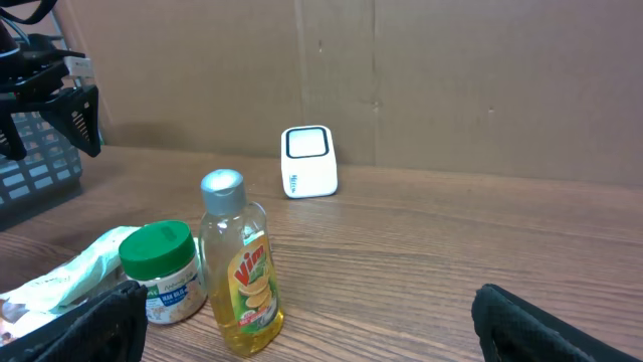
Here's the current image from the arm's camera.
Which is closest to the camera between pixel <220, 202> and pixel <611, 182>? In this photo, of pixel <220, 202> and pixel <611, 182>, the one closer to the camera is pixel <220, 202>.
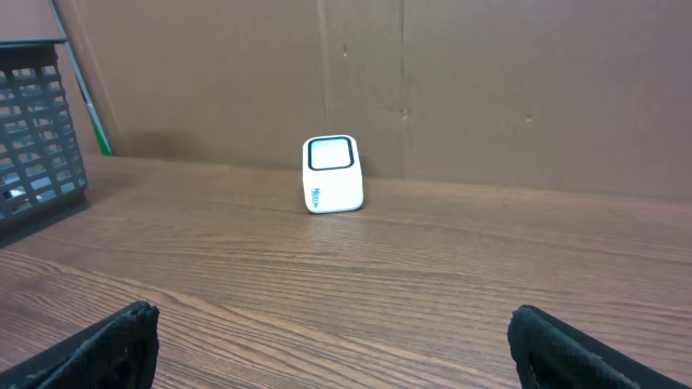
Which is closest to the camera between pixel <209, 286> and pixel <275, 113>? In this photo, of pixel <209, 286> and pixel <275, 113>, the one closer to the camera is pixel <209, 286>.
